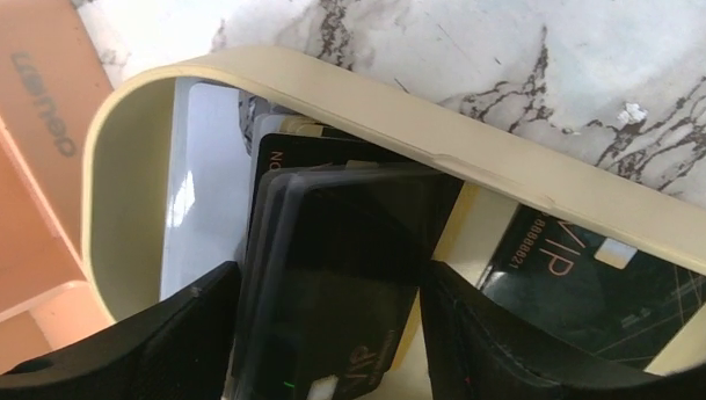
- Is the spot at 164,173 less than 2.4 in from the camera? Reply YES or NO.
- NO
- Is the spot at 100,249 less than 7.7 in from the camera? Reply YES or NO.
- YES
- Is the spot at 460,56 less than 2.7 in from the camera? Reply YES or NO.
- NO
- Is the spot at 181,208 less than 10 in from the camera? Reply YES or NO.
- YES
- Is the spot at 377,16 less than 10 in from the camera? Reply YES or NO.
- YES
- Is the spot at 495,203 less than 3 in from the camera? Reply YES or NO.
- NO
